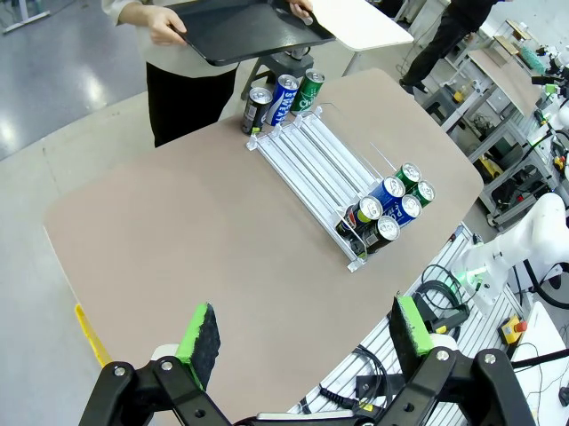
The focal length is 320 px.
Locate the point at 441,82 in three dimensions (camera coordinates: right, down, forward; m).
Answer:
(1.715, -1.458, 3.014)

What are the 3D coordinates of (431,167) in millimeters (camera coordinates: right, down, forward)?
(460, -154, 926)

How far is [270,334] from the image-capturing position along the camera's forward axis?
1.882ft

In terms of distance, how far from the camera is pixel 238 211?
66.1cm

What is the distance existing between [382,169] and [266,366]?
58.8 centimetres

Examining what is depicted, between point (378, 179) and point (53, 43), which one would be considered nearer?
point (378, 179)

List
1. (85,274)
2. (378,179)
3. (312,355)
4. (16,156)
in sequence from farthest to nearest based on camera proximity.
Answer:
(16,156) > (378,179) > (312,355) > (85,274)

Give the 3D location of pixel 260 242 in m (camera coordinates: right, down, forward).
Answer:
(-0.047, 0.053, 0.647)

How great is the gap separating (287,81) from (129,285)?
1.802 ft

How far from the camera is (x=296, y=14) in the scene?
0.780m

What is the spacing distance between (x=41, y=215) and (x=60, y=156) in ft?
1.214

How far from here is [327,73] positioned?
255.6 centimetres

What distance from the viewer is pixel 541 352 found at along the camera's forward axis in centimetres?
83.5

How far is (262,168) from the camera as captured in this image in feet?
2.378

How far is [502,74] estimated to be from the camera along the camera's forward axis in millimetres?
1773

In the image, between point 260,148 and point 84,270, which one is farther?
point 260,148

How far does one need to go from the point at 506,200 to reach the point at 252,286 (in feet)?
8.115

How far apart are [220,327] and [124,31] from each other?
2.571 metres

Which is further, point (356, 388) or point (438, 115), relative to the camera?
point (438, 115)

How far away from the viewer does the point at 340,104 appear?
911 millimetres

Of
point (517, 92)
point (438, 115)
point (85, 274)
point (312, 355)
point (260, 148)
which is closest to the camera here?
point (85, 274)

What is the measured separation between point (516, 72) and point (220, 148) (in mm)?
2654

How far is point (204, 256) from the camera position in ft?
1.964
